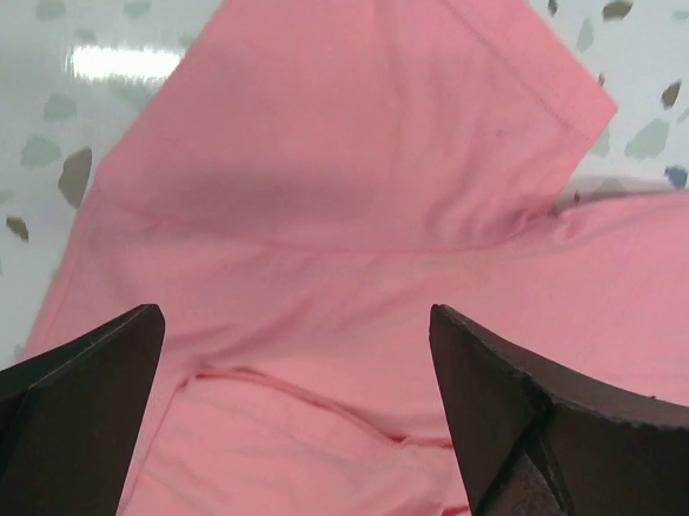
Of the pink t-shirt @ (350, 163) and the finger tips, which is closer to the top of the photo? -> the pink t-shirt @ (350, 163)
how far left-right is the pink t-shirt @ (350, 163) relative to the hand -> right by 2.3 centimetres
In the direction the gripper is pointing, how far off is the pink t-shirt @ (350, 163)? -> roughly 8.7 centimetres
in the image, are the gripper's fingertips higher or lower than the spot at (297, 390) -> higher
